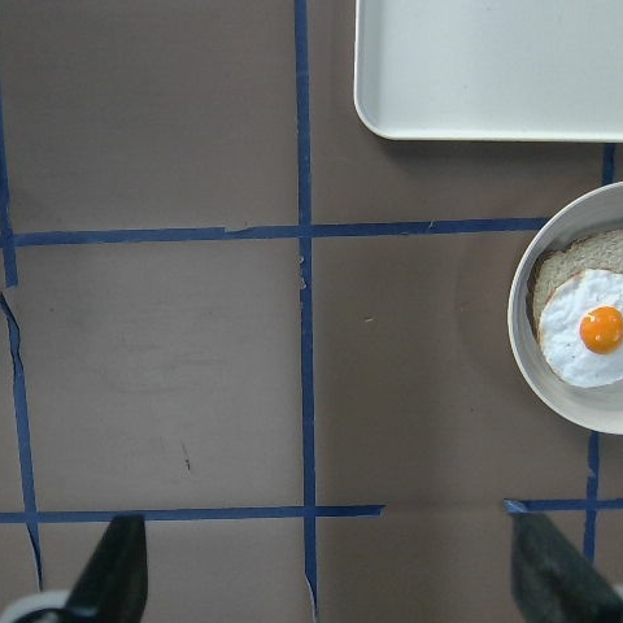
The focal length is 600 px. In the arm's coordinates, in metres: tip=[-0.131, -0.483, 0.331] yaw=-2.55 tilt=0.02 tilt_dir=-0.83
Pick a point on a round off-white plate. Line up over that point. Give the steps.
Round off-white plate: pixel (535, 375)
Spot straight below the gripper: (297, 345)
Gap right in the image: about 0.187 m
Gap up in the image: about -0.023 m
Image right, in the arm's axes = (cos(yaw), sin(yaw)) = (cos(-2.55), sin(-2.55)) = (-0.830, -0.558)
Image up, in the arm's axes = (-sin(yaw), cos(yaw)) = (0.558, -0.830)
Move = gap right * image right + gap up * image up = 0.187 * (-0.830, -0.558) + (-0.023) * (0.558, -0.830) = (-0.168, -0.085) m
New position = tip + move = (-0.131, -0.483) + (-0.168, -0.085) = (-0.299, -0.568) m
Distance to move = sqrt((-0.168)^2 + (-0.085)^2) = 0.188 m
Lined up already (within 0.02 m)? 0.188 >= 0.02, so no
